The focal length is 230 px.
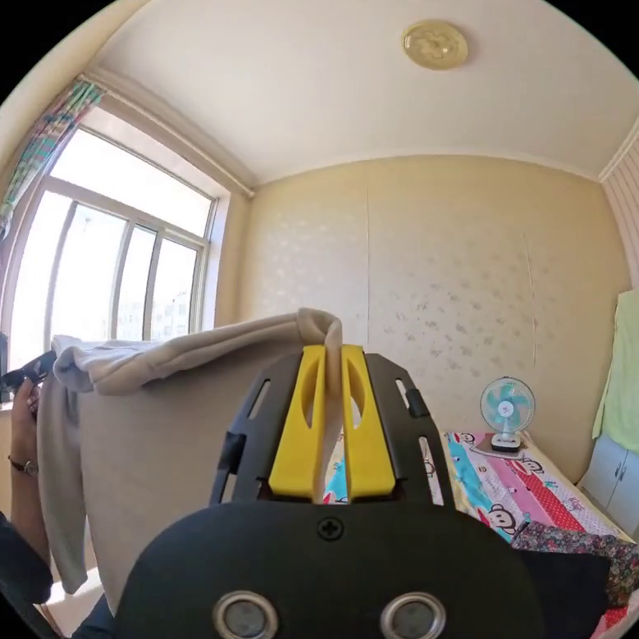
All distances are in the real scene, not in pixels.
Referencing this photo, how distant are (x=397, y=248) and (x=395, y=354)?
1259 mm

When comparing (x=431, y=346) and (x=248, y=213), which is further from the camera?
(x=248, y=213)

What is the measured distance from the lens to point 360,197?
2.858m

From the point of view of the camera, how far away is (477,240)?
2.203m

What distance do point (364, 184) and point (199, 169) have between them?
7.824ft

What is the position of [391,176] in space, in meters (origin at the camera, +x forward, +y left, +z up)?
(2.697, -0.938, 1.950)

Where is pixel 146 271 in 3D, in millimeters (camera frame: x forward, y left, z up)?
(2402, 2173, 672)

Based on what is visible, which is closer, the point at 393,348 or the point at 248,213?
the point at 393,348

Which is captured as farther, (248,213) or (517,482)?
(248,213)

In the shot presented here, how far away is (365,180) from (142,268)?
311.2cm

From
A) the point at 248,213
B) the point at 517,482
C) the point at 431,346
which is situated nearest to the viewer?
the point at 517,482

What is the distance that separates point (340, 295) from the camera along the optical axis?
9.346 ft

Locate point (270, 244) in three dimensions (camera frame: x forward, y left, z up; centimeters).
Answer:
(341.2, 75.7, 117.0)

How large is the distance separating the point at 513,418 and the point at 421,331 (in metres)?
1.345

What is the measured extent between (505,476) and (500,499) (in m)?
0.339

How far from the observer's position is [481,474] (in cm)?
121.3

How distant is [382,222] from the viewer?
8.865ft

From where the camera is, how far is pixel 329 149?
2819 millimetres

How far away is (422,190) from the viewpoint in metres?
2.512

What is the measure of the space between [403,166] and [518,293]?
2.186 metres

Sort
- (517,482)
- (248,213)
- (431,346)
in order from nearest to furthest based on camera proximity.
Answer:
(517,482), (431,346), (248,213)

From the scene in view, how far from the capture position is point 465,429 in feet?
6.638

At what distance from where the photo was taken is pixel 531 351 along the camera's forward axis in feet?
6.040
